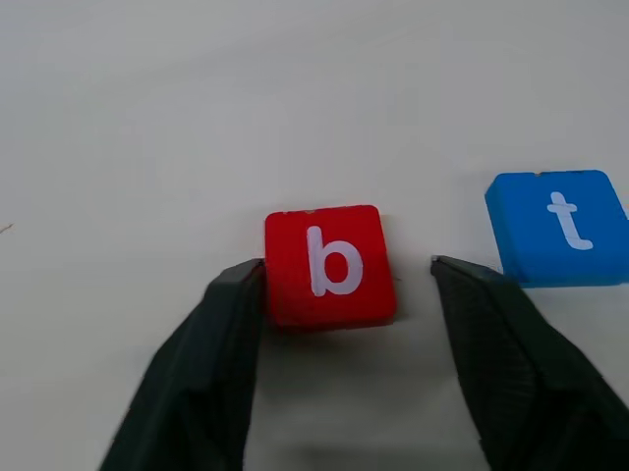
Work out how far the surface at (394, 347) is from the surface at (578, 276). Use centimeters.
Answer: Around 5.1 centimeters.
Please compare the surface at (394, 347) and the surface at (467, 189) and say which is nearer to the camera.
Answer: The surface at (394, 347).
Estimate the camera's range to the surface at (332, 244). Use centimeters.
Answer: Around 10.3 centimeters.
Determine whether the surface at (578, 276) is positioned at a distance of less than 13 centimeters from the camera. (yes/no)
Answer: Yes.
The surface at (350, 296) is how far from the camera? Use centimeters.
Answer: Around 9.7 centimeters.
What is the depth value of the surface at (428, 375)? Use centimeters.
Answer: Around 9.9 centimeters.
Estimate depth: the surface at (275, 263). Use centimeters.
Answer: Around 10.1 centimeters.
